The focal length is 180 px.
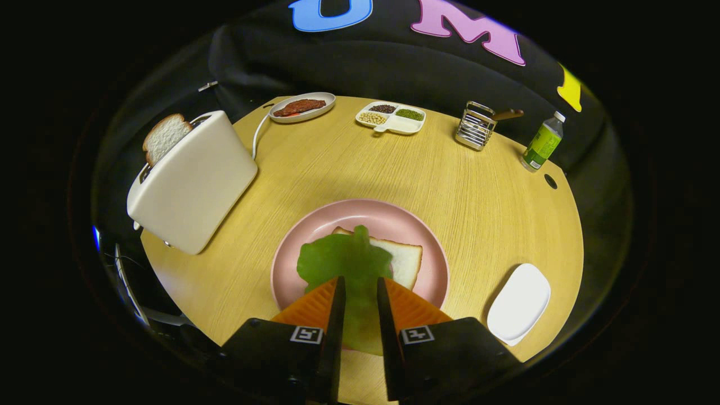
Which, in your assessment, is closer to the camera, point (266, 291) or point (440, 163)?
point (266, 291)

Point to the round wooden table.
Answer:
[338, 163]

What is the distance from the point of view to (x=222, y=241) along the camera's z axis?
24.0 centimetres

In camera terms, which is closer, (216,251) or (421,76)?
(216,251)

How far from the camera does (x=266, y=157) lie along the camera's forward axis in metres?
0.344

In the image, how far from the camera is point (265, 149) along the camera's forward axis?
360 millimetres

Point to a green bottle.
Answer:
(541, 143)

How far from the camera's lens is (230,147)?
20.2cm

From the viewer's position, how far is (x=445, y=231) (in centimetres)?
25.2

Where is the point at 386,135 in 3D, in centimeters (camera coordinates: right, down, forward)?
(4.5, -18.4, 36.4)

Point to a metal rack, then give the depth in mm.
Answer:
(476, 126), 306 mm

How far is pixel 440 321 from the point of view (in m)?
0.078

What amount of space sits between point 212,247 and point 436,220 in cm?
37.8

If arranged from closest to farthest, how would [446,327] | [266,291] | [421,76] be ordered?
[446,327], [266,291], [421,76]

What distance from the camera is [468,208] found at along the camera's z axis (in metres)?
0.271

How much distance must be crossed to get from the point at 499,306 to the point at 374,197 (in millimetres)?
274

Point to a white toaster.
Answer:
(194, 180)

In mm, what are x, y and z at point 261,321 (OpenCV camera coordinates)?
(-54, 66, 66)

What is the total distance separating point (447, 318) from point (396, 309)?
0.032 metres

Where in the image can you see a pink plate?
(360,211)

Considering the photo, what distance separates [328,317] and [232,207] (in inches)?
11.79

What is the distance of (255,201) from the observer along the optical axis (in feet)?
0.925

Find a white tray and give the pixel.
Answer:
(518, 304)
